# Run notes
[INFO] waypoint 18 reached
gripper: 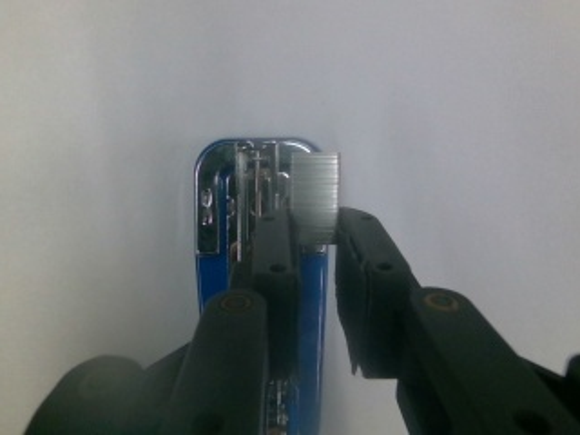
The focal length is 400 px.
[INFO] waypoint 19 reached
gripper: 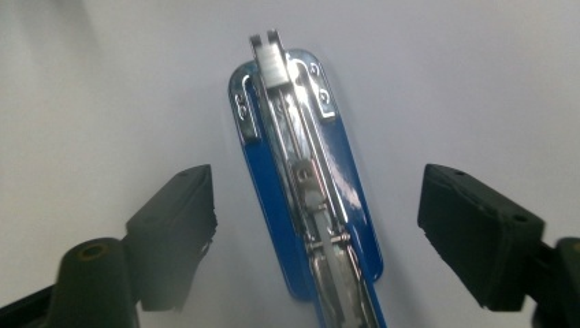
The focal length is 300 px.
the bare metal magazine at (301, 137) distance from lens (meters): 0.14
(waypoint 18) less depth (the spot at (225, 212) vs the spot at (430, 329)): spot at (430, 329)
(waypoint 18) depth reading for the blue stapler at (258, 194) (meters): 0.16
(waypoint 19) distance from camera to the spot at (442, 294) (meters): 0.15
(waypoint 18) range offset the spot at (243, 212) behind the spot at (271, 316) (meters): 0.08
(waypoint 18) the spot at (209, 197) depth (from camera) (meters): 0.16
